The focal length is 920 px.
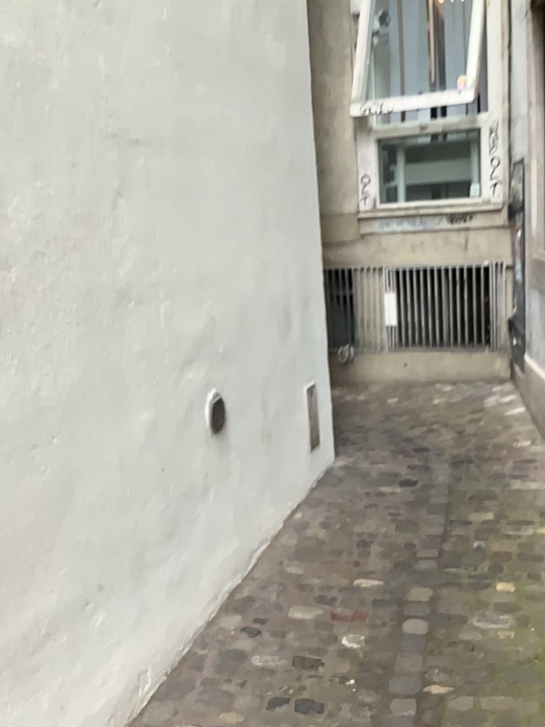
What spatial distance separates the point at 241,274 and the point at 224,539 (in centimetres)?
101

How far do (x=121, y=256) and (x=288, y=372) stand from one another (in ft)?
5.14

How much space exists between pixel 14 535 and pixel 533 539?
2153 mm

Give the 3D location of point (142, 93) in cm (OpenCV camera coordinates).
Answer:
(-39, -80, 282)

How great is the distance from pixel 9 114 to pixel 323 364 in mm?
2708

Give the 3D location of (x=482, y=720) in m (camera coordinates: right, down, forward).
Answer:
(0.58, 0.99, 2.48)

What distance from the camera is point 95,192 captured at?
8.33ft

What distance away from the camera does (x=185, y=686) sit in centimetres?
276

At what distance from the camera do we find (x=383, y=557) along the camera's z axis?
3.52m

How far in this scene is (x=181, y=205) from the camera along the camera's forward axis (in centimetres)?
305

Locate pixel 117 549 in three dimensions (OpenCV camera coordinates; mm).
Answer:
(-440, 525, 2606)

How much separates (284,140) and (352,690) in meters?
2.44

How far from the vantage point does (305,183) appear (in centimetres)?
444

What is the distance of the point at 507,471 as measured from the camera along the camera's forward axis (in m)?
4.30

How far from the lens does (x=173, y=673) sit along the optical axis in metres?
2.84

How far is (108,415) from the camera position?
2.58 m

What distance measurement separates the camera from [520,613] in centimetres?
301
